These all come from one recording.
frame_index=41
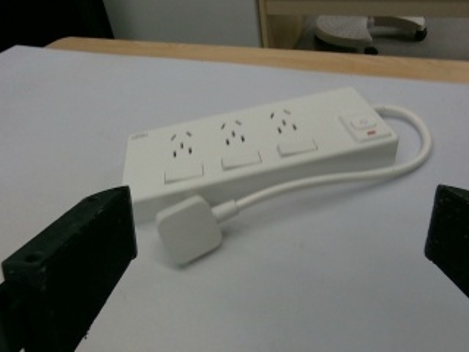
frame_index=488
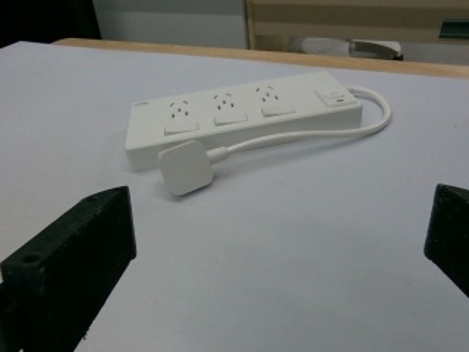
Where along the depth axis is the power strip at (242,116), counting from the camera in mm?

285 mm

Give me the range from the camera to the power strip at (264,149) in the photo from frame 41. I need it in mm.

246 mm

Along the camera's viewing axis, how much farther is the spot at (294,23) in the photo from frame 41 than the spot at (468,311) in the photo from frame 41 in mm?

1564 mm

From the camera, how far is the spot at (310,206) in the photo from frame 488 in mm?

228 mm

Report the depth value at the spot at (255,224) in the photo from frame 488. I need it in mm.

220 mm

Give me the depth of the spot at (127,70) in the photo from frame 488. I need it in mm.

473 mm

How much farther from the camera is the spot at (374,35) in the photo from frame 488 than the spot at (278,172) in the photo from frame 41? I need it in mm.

1056 mm

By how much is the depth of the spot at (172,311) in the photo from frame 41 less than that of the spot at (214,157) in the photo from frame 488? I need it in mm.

61 mm

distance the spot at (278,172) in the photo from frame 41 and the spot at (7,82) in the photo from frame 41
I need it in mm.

470 mm

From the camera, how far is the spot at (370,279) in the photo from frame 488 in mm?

179 mm

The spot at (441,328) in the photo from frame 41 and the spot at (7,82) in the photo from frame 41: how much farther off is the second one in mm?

332 mm

